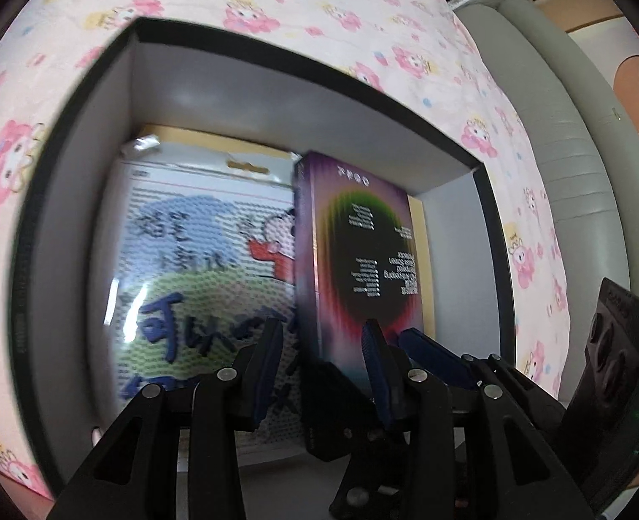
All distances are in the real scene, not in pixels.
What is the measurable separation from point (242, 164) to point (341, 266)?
0.087 m

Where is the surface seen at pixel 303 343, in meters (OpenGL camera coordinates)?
(-0.009, -0.045, -0.137)

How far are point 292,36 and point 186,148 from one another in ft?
0.772

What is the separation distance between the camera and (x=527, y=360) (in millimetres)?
264

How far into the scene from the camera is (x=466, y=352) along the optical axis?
0.211m

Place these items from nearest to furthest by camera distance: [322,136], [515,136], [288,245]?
[288,245] < [322,136] < [515,136]

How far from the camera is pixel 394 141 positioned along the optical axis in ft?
0.580

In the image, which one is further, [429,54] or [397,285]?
[429,54]

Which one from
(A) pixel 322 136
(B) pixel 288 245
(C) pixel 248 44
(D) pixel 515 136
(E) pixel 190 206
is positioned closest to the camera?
(C) pixel 248 44

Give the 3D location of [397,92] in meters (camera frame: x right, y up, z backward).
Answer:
(0.115, 0.244, -0.310)

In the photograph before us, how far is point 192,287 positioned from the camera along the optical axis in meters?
0.118

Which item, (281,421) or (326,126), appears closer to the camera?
(281,421)

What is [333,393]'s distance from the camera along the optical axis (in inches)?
4.28

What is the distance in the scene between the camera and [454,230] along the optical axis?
9.31 inches

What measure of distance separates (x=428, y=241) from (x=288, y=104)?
0.201 meters

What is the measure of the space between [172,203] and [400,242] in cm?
14.8

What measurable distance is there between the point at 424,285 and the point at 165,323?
221 mm

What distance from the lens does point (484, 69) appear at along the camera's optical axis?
19.74 inches

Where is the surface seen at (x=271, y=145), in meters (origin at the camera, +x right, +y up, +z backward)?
(-0.035, 0.084, -0.176)

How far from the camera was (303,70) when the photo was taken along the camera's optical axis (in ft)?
0.364

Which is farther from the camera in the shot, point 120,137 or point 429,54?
point 429,54

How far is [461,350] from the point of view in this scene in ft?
0.710

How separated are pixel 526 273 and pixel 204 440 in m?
0.428
